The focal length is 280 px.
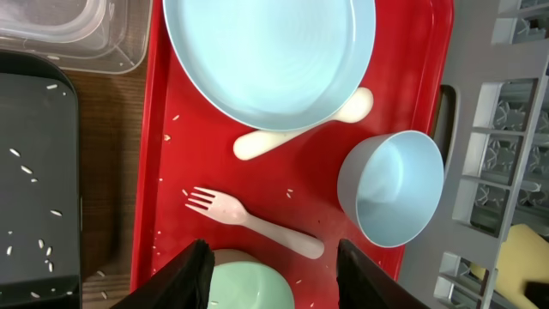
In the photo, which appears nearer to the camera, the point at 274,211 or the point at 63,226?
the point at 63,226

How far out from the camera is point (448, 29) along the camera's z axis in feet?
0.99

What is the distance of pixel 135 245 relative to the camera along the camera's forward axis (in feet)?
0.70

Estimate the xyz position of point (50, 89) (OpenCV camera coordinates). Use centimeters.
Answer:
(-15.4, -4.5, 18.8)

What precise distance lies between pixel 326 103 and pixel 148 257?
20.6cm

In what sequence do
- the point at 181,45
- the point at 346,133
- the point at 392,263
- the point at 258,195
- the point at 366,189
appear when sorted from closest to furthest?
the point at 181,45, the point at 258,195, the point at 346,133, the point at 366,189, the point at 392,263

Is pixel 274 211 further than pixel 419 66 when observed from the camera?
No

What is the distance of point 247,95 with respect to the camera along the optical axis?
24.0 cm

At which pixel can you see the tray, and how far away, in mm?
(155,215), 228 mm

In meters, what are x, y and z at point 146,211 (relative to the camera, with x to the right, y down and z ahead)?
(-0.101, 0.044, 0.217)

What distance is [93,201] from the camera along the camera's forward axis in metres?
0.21

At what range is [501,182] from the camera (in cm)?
27.3

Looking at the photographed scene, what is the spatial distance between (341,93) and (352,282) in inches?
8.35

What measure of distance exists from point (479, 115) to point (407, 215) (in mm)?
130

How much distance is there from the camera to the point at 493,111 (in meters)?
0.28

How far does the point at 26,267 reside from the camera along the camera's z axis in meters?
0.20

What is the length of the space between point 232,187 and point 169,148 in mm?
64

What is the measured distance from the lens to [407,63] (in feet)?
1.00
